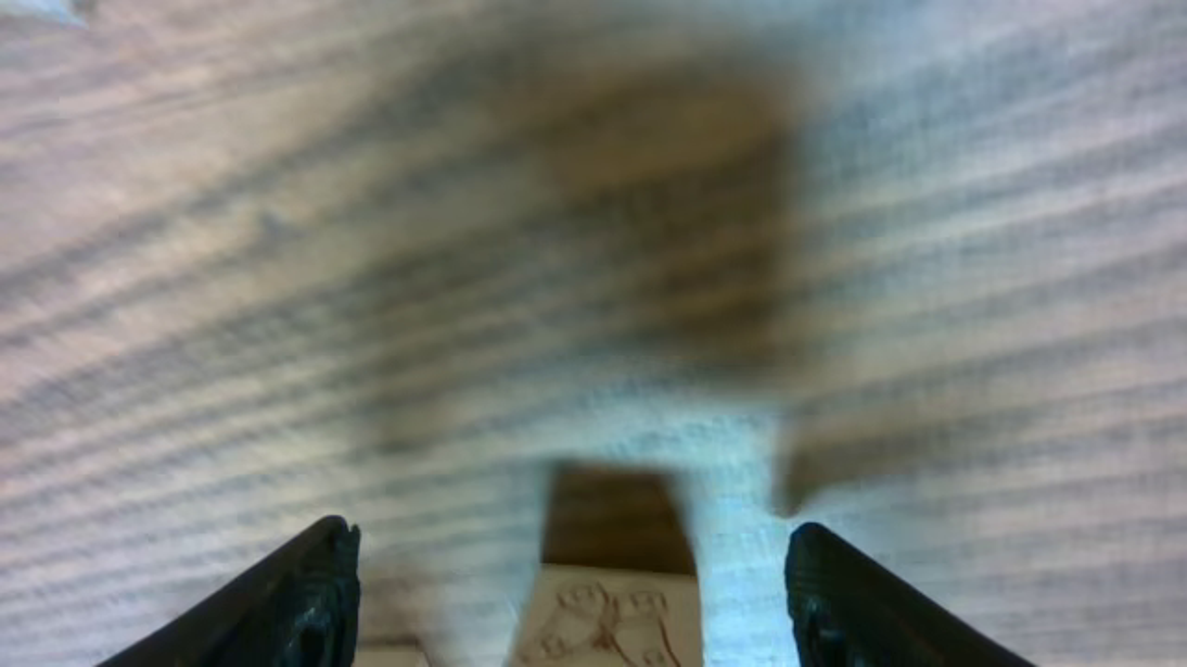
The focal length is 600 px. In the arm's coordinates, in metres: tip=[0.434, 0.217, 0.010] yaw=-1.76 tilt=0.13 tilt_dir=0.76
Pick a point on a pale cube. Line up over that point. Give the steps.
Pale cube: pixel (603, 627)
Where the gripper would land: (596, 496)
Error right in the picture ≈ 0.003 m
Error up in the picture ≈ -0.015 m
Picture right, in the arm's axes = (cos(yaw), sin(yaw)) = (cos(-1.76), sin(-1.76)) = (-0.188, -0.982)
Picture up, in the arm's axes = (-sin(yaw), cos(yaw)) = (0.982, -0.188)
Move = error right · picture right + error up · picture up = 0.003 · (-0.188, -0.982) + (-0.015) · (0.982, -0.188) = (-0.015, 0.000) m
Goal = tip + move = (0.434, 0.217) + (-0.015, 0.000) = (0.419, 0.217) m
Distance to move = √((-0.015)² + 0.000²) = 0.015 m
Lined up already (within 0.02 m)? 0.015 < 0.02, so yes
